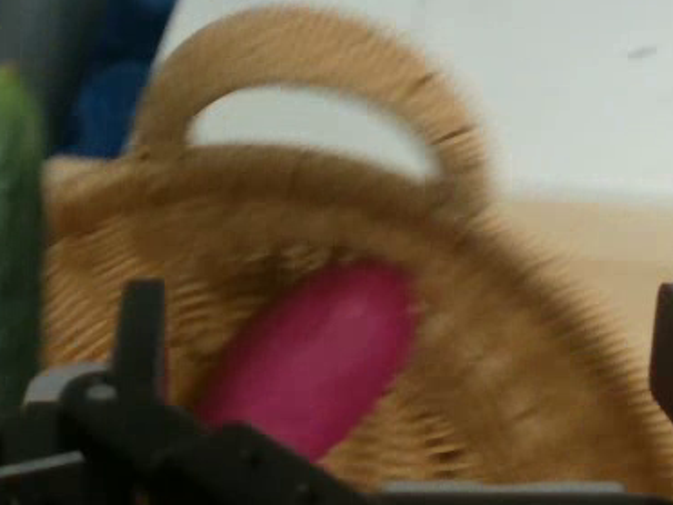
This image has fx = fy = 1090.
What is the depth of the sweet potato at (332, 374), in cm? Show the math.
Physical span ~ 4.3 cm
Edges: (268, 310), (370, 412)
Apparent span = sqrt((370 - 268)**2 + (412 - 310)**2) = 144 px
Distance = focal length * physical span / apparent span = 1090 * 4.3 / 144 = 32.5 cm
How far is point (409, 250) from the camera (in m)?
0.339
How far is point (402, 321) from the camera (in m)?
0.336
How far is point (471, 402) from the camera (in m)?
0.352
